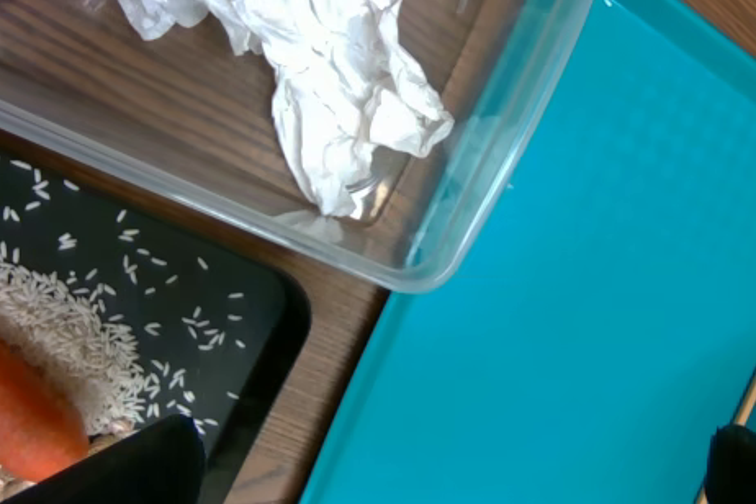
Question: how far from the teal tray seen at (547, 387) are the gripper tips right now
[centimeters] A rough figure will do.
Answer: 25

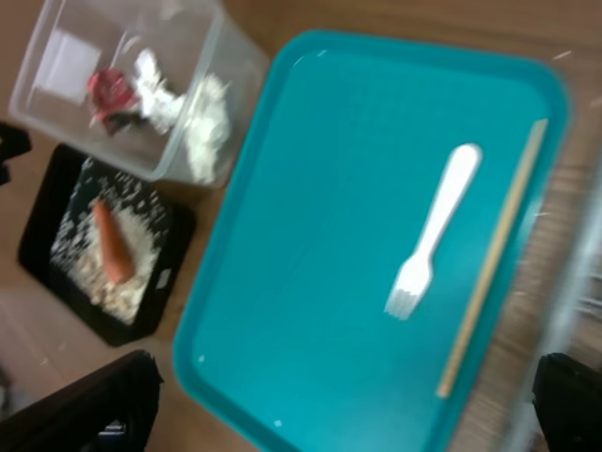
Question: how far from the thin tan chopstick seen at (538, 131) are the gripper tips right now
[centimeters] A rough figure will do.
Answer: 31

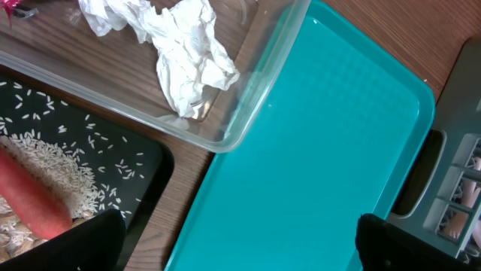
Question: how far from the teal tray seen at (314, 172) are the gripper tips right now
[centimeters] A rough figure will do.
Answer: 27

